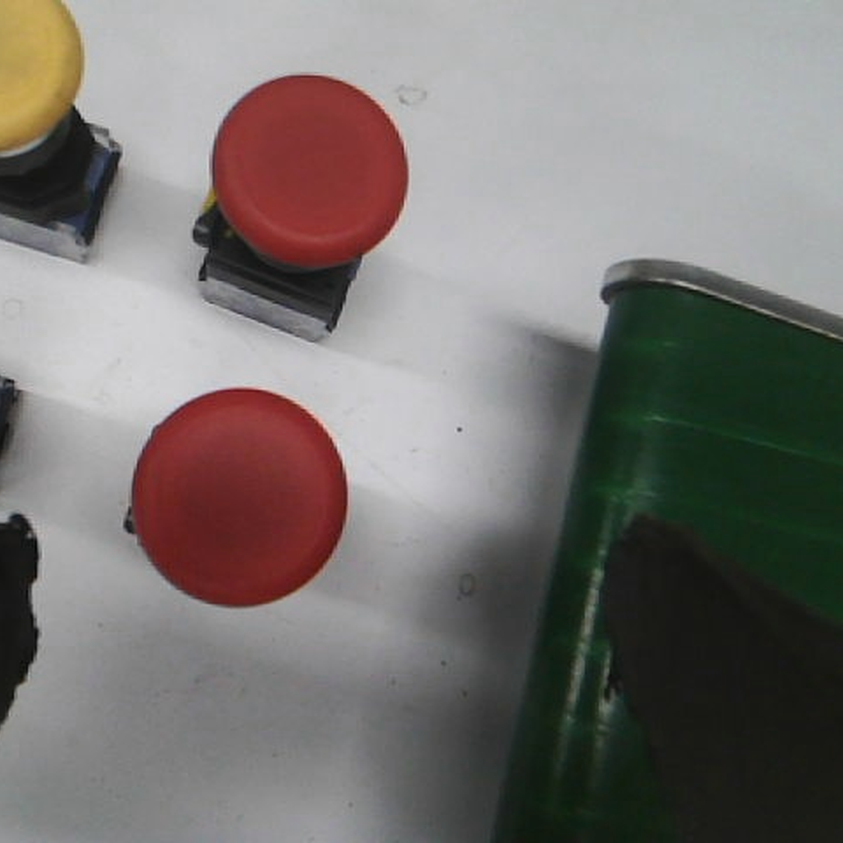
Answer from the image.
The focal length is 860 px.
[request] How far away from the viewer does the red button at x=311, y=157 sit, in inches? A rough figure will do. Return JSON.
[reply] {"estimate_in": 7}
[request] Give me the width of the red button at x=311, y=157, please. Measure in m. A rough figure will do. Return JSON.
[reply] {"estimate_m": 0.04}
